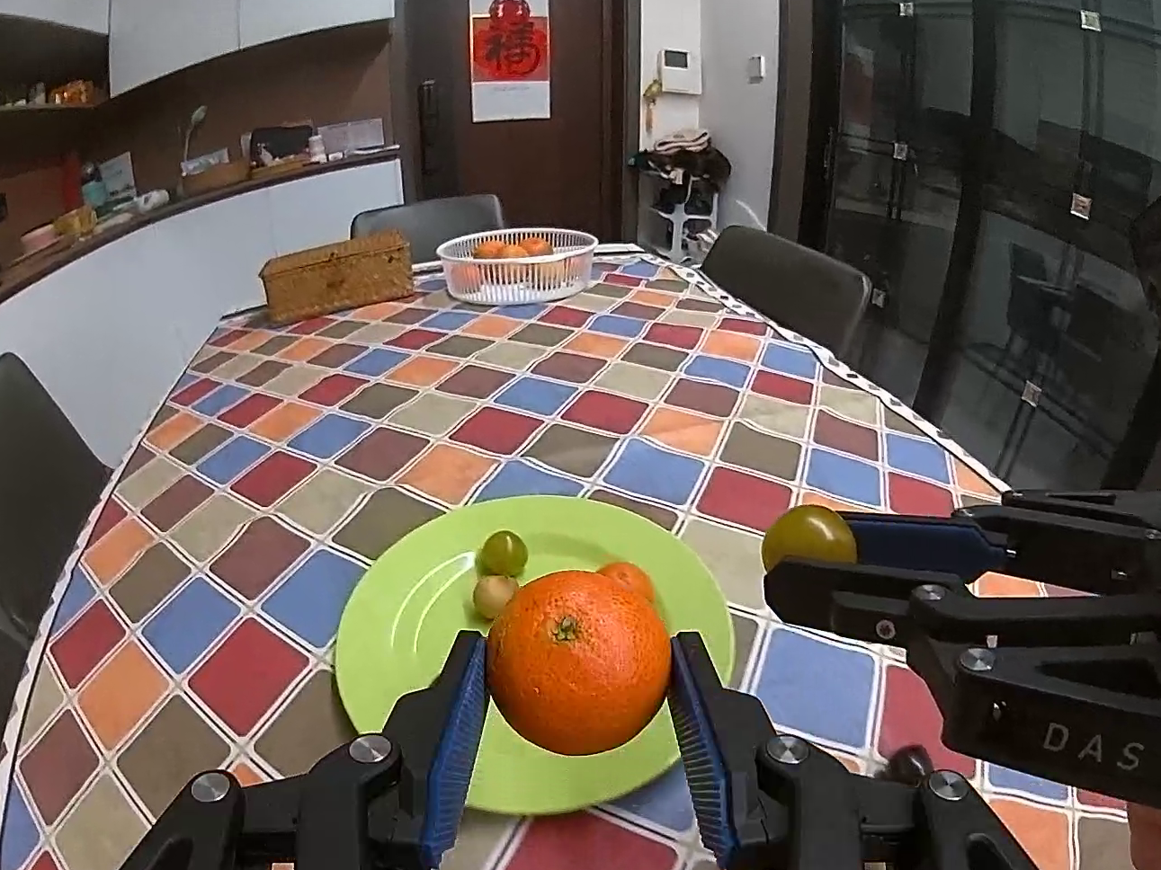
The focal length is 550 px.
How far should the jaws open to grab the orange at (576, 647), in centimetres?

To fit around the orange at (576, 647), the fingers should spread 3.8 centimetres.

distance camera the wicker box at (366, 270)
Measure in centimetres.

From the viewpoint of this photo, the wicker box at (366, 270) is 79.7 centimetres away.

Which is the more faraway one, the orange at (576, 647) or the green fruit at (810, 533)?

In terms of distance to the camera, between the orange at (576, 647) and the green fruit at (810, 533) the larger belongs to the green fruit.

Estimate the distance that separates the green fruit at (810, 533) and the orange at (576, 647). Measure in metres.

The actual distance between the green fruit at (810, 533) and the orange at (576, 647) is close to 0.079 metres.

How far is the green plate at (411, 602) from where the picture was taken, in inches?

The green plate at (411, 602) lies at roughly 12.6 inches from the camera.

